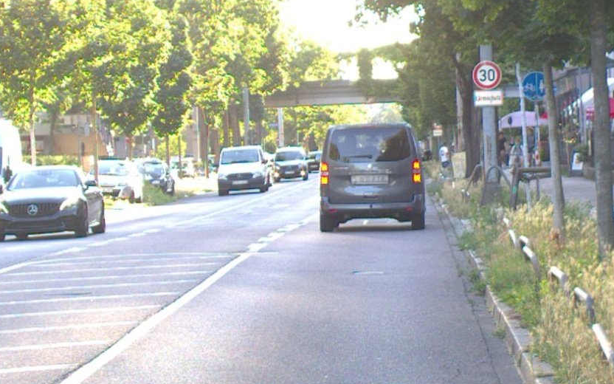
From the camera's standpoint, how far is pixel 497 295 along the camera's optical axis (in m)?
25.5

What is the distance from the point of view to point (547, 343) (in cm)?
1835

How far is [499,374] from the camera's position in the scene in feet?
57.0

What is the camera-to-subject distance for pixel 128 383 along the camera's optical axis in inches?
647

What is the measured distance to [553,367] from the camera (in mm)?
15921

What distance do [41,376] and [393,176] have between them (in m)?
26.8

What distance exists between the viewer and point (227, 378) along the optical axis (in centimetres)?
1689

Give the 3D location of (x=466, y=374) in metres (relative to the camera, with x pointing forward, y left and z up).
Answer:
(17.20, -1.08, -1.23)

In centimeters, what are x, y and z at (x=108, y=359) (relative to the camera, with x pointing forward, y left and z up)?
(1836, 144, -121)

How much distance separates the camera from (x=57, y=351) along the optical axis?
62.4 feet

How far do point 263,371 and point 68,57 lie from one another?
51.6 meters

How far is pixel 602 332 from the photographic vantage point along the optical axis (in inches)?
654

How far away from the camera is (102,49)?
2709 inches

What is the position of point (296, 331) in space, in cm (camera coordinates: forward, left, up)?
(2100, 9, -115)

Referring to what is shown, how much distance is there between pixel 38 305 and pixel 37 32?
44.7 m
